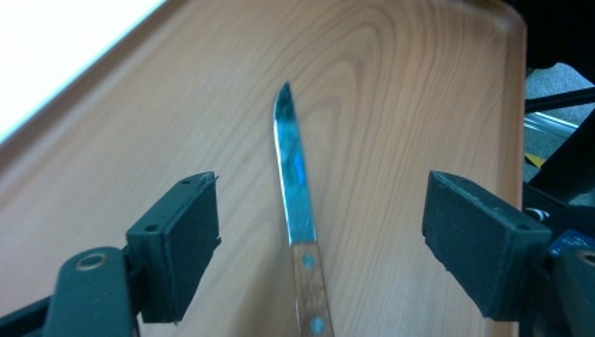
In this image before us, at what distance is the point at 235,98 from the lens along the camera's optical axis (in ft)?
0.654

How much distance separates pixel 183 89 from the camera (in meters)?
0.200

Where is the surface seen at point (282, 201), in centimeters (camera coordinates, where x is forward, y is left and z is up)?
(16.6, 0.7, -1.8)

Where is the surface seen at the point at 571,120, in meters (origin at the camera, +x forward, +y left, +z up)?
(0.963, -0.881, 0.153)

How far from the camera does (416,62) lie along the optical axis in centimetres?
23.3

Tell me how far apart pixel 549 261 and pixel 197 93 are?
0.192m

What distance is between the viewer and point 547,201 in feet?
1.124

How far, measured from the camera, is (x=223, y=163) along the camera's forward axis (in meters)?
0.174

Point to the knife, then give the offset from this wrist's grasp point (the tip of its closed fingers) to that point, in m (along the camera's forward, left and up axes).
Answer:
(295, 169), offset (0.060, 0.011, 0.006)

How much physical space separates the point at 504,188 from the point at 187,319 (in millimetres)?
187

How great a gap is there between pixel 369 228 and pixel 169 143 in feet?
0.406

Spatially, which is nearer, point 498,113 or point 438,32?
point 498,113

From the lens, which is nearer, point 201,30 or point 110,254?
point 110,254

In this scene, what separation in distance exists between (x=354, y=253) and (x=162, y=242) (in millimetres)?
111

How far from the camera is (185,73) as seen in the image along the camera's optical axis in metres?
0.207

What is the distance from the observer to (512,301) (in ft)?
0.238

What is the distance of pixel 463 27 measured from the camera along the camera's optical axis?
0.855ft

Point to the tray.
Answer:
(421, 106)

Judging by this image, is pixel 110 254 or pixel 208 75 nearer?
pixel 110 254
